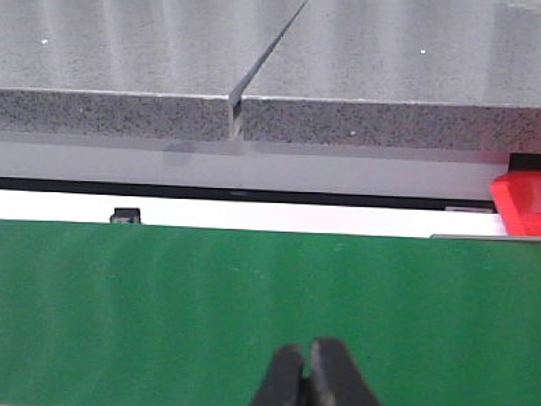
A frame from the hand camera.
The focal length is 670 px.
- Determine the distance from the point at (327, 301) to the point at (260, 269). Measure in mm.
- ~45 millimeters
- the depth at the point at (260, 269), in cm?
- ~35.3 centimeters
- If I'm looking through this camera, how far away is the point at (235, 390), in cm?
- ~27.3 centimeters
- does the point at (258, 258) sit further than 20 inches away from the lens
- No
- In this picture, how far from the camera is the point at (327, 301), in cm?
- ~32.5 centimeters
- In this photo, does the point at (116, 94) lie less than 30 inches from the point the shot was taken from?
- Yes
